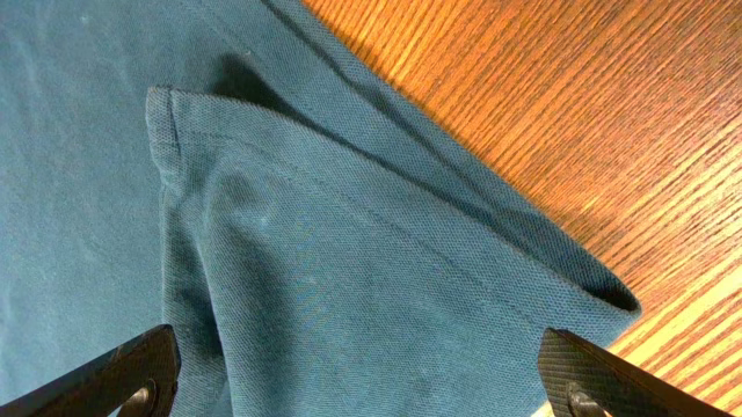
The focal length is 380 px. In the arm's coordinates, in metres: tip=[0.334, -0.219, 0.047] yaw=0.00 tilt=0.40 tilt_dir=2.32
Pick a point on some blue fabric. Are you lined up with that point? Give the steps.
Blue fabric: pixel (362, 278)
Where the gripper would land: (406, 279)
Gap right in the image ≈ -0.017 m
Gap up in the image ≈ -0.001 m
Image right, in the arm's axes = (cos(yaw), sin(yaw)) = (cos(0.00), sin(0.00)) = (1.000, 0.000)
Image up, in the arm's axes = (-sin(yaw), cos(yaw)) = (0.000, 1.000)
Move = gap right × image right + gap up × image up = -0.017 × (1.000, 0.000) + (-0.001) × (0.000, 1.000) = (-0.017, -0.001) m
New position = tip + move = (0.334, -0.219) + (-0.017, -0.001) = (0.317, -0.220) m
Distance to move = √((-0.017)² + (-0.001)²) = 0.017 m
Lined up (within 0.02 m)? 0.017 < 0.02, so yes
